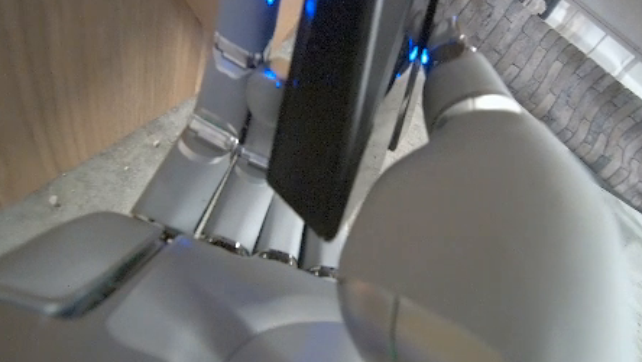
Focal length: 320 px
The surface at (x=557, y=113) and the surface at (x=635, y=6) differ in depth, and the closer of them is the surface at (x=635, y=6).
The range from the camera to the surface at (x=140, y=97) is 28.8 centimeters.
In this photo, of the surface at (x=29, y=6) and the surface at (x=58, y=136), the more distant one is the surface at (x=58, y=136).
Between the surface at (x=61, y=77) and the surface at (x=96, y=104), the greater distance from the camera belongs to the surface at (x=96, y=104).
